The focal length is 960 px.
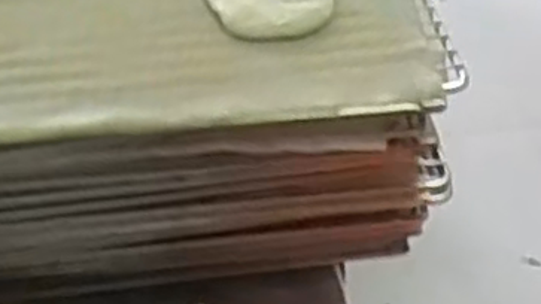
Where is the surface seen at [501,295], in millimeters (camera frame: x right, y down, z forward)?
(368, 230, 1550)

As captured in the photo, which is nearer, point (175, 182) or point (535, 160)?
point (175, 182)

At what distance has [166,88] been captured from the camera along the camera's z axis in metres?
0.549

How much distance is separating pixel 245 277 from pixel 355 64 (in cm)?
16.6

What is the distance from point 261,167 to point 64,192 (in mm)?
115

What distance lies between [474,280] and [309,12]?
3.480ft

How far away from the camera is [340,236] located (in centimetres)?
61.9

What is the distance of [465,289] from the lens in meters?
1.542

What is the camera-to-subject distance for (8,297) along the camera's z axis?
24.00 inches

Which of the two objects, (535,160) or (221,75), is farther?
(535,160)

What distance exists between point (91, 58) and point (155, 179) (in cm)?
8.1

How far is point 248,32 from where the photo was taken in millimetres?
575

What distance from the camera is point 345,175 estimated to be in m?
0.573

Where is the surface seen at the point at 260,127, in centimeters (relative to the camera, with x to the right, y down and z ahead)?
(-0.6, -1.3, 53.4)

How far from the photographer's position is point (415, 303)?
150.7 cm

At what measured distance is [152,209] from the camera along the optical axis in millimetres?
569

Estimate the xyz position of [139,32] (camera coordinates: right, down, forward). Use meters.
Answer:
(-0.079, -0.072, 0.578)

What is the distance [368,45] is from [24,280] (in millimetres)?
260

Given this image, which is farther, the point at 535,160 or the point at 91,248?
the point at 535,160

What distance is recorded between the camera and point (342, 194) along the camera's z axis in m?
0.583

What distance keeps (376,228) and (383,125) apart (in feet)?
0.314
